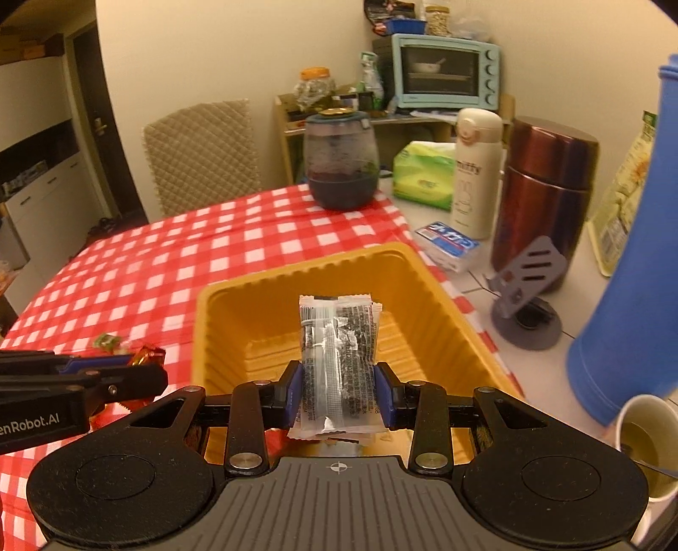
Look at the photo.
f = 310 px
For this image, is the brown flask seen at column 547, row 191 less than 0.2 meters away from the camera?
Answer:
No.
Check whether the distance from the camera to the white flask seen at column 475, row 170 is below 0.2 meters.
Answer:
No.
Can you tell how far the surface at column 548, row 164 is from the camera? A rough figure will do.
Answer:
0.25 meters.
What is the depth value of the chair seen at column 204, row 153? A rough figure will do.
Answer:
1.03 meters.
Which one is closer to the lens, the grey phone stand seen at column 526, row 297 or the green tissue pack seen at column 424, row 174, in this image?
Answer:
The grey phone stand.
